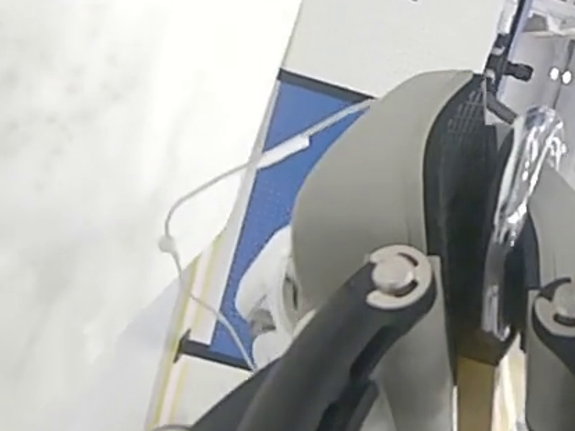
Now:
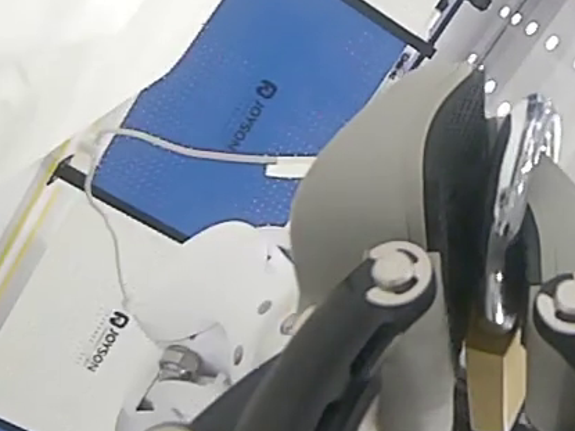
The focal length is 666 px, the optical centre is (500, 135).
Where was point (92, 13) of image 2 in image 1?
[111, 200]
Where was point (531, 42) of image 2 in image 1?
out of view
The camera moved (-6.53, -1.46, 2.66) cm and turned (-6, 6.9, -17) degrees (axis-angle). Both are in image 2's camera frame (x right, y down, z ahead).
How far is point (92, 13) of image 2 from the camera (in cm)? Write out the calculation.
In image 1: (111, 200)
Lens distortion: too large to triangulate
Depth by eye ≈ 33.6 cm
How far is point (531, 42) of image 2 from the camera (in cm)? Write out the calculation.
In image 1: out of view, so can't triangulate
Depth by eye ≈ 1032.6 cm
